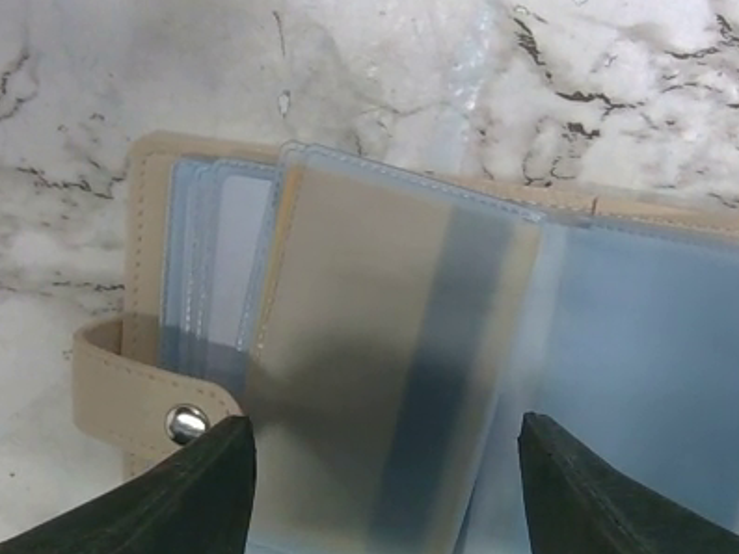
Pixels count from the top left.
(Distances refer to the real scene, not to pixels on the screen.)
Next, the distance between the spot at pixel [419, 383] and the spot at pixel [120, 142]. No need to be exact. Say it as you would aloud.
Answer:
Three inches
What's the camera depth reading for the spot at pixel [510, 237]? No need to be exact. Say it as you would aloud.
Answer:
Six inches
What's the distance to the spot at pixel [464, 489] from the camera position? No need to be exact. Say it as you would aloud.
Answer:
Six inches
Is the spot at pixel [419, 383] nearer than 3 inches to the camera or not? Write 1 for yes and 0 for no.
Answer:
0
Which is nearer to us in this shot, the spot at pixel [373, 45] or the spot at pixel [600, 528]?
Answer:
The spot at pixel [600, 528]
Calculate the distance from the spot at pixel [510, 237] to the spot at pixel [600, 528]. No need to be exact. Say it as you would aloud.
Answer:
Three inches
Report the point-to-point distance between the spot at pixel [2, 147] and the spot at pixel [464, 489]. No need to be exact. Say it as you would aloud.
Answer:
Five inches
